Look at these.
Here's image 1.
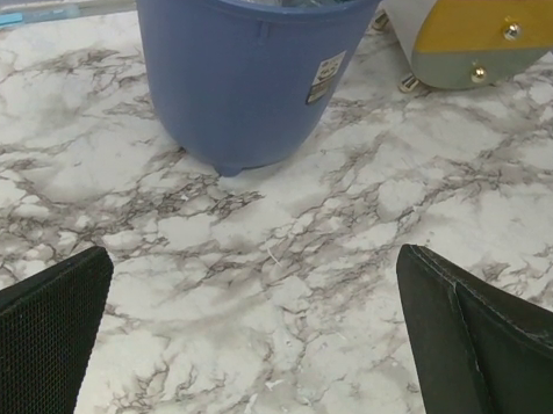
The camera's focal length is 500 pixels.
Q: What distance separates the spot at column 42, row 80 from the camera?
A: 61.5cm
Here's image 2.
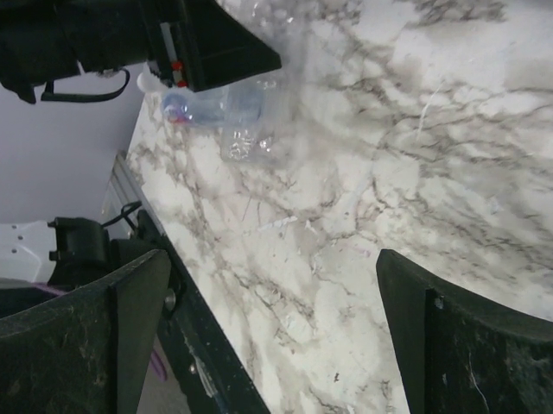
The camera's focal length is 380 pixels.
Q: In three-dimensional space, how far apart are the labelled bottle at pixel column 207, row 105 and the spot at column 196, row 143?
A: 9.0cm
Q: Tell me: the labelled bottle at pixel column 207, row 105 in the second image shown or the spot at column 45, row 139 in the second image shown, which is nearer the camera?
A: The labelled bottle at pixel column 207, row 105 in the second image shown
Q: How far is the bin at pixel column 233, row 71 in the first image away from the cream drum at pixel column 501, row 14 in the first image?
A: 36.4cm
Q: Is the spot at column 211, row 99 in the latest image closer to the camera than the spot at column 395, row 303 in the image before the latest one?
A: Yes
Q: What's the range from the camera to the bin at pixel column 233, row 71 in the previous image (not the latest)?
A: 41.6cm
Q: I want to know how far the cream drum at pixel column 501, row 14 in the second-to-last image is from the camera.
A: 58.5cm
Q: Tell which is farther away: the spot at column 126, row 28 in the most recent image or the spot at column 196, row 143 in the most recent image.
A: The spot at column 196, row 143 in the most recent image
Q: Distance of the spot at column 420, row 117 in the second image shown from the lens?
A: 26.8cm
